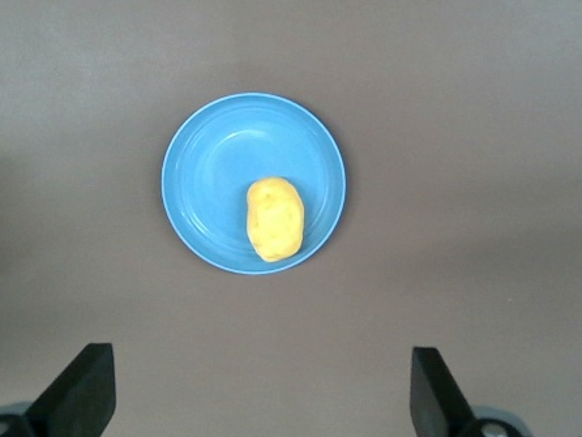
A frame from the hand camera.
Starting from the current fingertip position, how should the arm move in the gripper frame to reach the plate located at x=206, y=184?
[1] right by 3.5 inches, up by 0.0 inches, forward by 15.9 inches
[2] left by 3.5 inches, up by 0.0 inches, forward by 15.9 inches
2

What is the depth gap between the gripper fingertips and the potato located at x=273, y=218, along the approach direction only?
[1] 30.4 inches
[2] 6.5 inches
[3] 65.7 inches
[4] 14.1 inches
4

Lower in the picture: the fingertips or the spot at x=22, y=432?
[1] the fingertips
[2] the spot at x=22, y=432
2

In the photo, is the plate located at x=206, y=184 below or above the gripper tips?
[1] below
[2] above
2

